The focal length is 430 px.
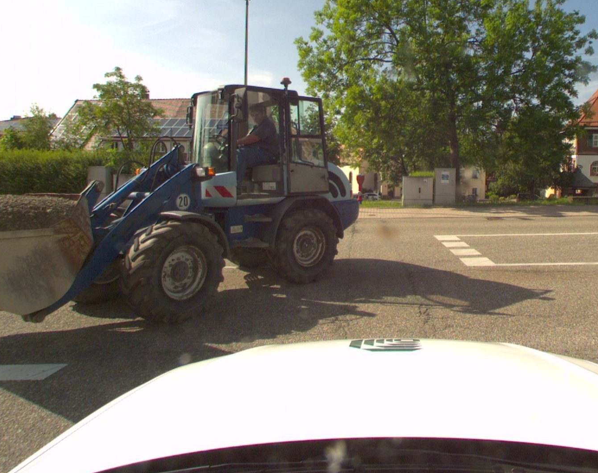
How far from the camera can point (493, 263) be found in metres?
6.75

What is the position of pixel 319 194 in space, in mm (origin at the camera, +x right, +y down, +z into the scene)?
(327, -605, 6322)

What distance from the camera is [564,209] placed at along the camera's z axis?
13525mm

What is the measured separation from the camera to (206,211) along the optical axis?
17.6 ft

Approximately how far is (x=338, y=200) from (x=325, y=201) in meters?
0.20

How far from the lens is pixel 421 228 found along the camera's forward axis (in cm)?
1089

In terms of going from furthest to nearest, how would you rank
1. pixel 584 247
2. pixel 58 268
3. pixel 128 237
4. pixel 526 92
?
pixel 526 92, pixel 584 247, pixel 128 237, pixel 58 268

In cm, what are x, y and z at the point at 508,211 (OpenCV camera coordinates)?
(703, -76, 1350)

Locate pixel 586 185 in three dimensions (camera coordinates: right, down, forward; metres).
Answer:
(32.65, -5.43, 43.89)

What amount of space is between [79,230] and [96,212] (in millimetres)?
251

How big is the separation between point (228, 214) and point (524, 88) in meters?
13.6

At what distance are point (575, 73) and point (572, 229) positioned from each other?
402 inches

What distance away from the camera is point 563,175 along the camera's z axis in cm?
4225

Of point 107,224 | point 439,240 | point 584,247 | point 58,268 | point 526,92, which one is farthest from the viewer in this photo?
point 526,92

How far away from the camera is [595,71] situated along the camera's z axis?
1581 cm

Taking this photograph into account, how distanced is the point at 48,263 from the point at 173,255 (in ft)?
3.57

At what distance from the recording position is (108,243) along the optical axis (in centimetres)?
426

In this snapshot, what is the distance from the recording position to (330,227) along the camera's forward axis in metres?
6.26

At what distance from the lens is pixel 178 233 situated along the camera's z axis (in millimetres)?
4799

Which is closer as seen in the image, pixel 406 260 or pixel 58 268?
pixel 58 268

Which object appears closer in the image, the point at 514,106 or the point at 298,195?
the point at 298,195

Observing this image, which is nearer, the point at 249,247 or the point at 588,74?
the point at 249,247

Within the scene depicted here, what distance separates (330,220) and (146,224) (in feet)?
7.76
